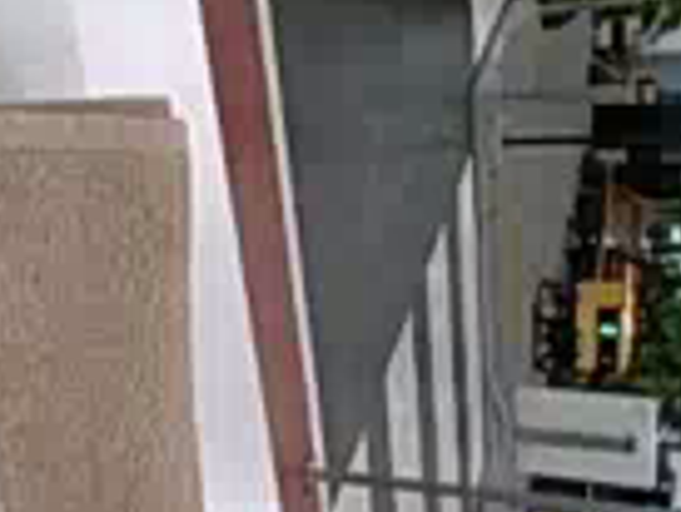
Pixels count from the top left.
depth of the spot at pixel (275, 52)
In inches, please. 133.3 inches.
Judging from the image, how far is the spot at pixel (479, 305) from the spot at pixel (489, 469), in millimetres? 1217 millimetres.
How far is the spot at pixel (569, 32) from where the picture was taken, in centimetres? 975.7 centimetres.
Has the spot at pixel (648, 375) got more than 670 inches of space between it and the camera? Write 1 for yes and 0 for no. 0
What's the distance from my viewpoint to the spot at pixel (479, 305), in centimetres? 700.4 centimetres.
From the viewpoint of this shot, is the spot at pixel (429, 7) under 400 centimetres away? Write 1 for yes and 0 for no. 0
